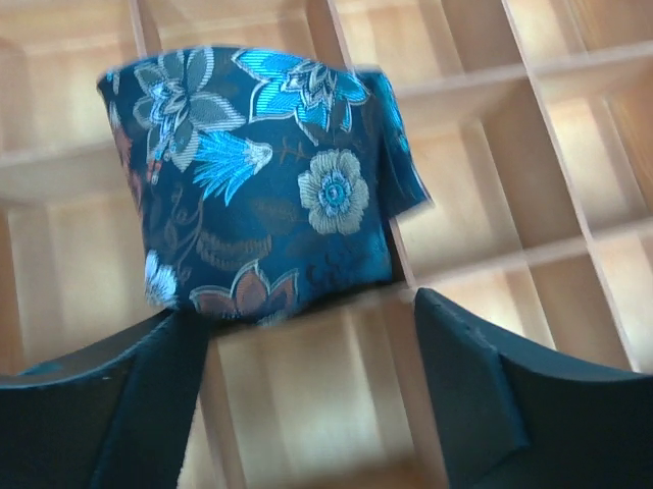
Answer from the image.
Q: is the spot at 454,23 behind the spot at 57,465 depth-wise
True or false?
A: true
Q: The spot at 454,23 to the spot at 278,117, how far?
A: Approximately 17.4cm.
Q: How far back from the lens is the spot at 460,86?
A: 17.9cm or so.
Q: Depth estimate for the spot at 509,471, please.
A: Looks like 8.0cm.
